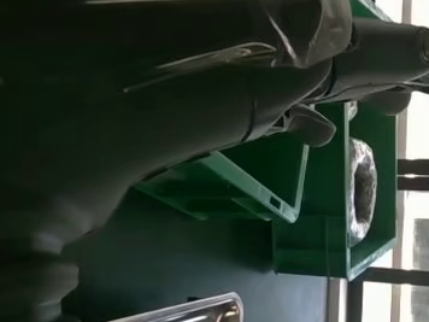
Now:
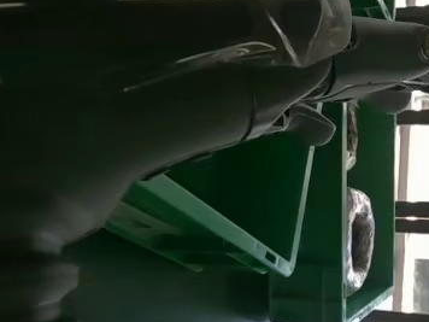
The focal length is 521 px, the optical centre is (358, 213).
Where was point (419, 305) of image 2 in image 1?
[419, 264]
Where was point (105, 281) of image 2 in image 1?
[110, 226]
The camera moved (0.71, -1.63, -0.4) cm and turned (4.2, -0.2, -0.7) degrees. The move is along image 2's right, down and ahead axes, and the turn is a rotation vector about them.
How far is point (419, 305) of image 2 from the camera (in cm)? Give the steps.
In image 1: (419, 264)
Lens distortion: small
Corrected for the turn = (419, 264) rotated by (-4.2, 0.2, 0.7) degrees = (421, 304)
Shift in x = 421 - 419 = 2 px, too small to triangulate
Estimated depth ≈ 330.9 cm
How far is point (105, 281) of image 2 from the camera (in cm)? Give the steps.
In image 1: (110, 226)
Lens distortion: small
Corrected for the turn = (110, 226) rotated by (-4.2, 0.2, 0.7) degrees = (111, 261)
Shift in y = 261 - 281 = -20 px
Pixels from centre = 261 - 213 = 48 px
Depth = (focal length × move down - pixels from centre × move ahead) / shift = (521 × (-1.63) - 48 × (-0.4)) / (-20) = (-849.23 - (-19.2)) / (-20) = -830.03 / (-20) = 41.5 cm
